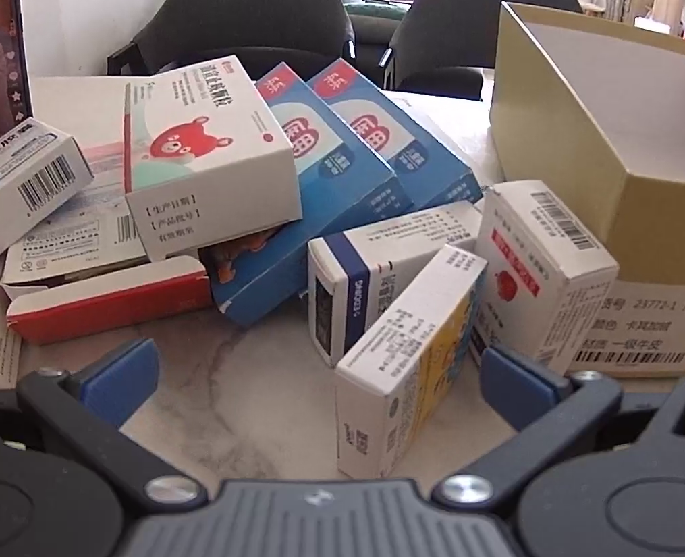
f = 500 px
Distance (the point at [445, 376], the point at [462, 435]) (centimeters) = 3.2
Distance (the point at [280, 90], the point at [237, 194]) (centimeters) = 13.3
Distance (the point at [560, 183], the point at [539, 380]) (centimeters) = 15.4
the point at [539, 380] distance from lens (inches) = 4.1
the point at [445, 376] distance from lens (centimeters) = 20.3
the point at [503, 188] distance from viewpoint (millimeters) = 193
